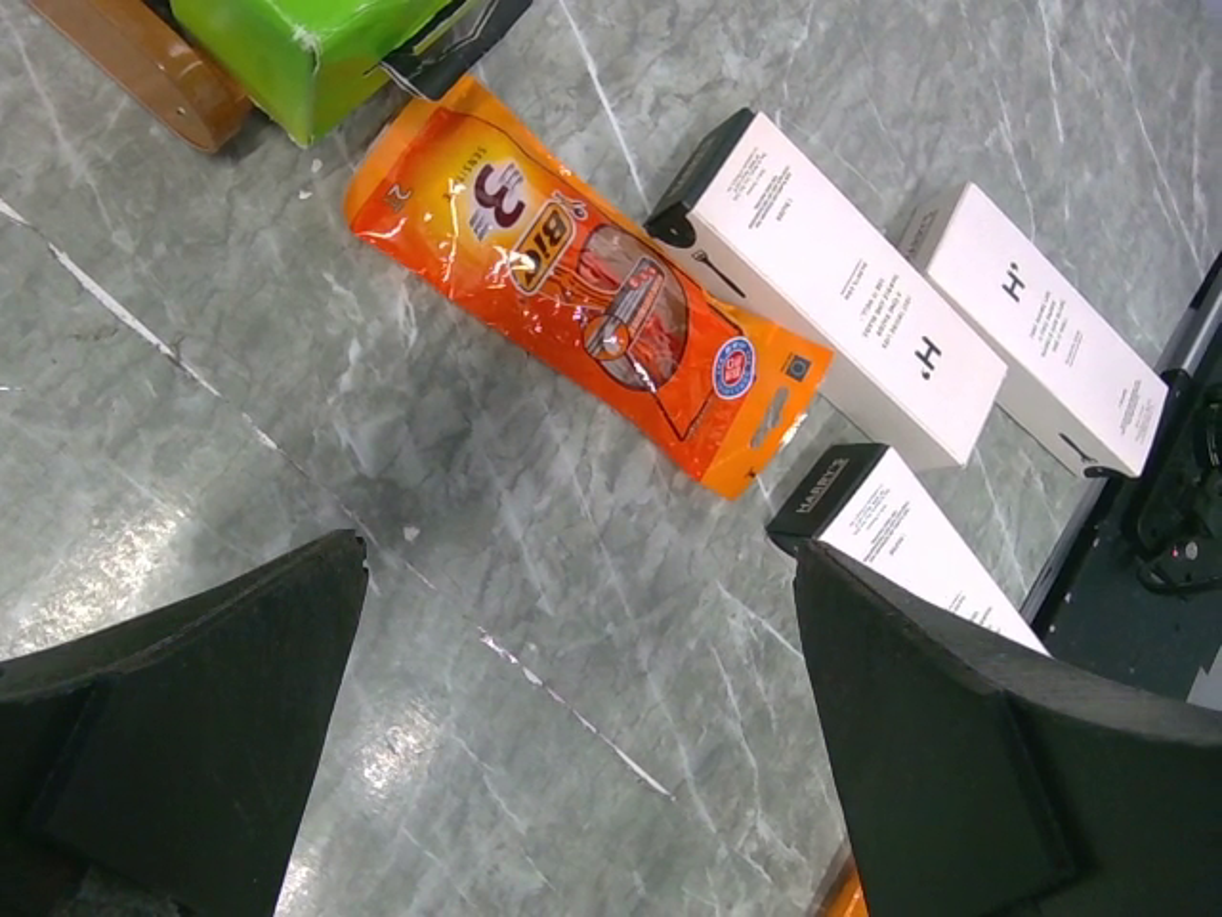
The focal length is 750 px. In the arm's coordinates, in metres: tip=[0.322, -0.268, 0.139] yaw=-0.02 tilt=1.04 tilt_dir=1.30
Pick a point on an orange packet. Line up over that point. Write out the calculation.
Orange packet: at (594, 306)
Spot straight below the gripper: (450, 547)
Error right in the image: about 0.042 m
Error up in the image: about 0.087 m
Image right, in the arm's axes = (cos(yaw), sin(yaw)) = (cos(-0.02), sin(-0.02)) = (1.000, -0.020)
Image up, in the arm's axes = (-sin(yaw), cos(yaw)) = (0.020, 1.000)
Move = error right * image right + error up * image up = 0.042 * (1.000, -0.020) + 0.087 * (0.020, 1.000) = (0.044, 0.086) m
Goal = tip + move = (0.322, -0.268) + (0.044, 0.086) = (0.366, -0.182) m
Distance to move = sqrt(0.044^2 + 0.086^2) = 0.097 m
Lined up already (within 0.02 m)? 0.097 >= 0.02, so no
